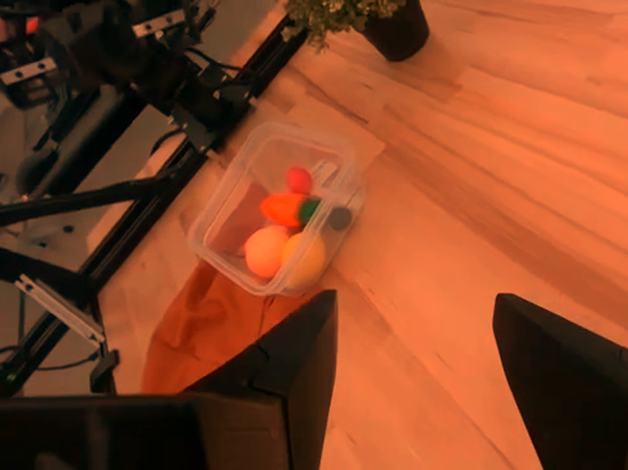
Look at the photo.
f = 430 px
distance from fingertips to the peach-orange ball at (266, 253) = 34.5 cm
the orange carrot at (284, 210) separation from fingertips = 36.6 cm
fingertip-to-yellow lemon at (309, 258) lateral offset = 6.7 cm to the left
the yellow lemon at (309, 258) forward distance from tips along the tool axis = 27.6 cm
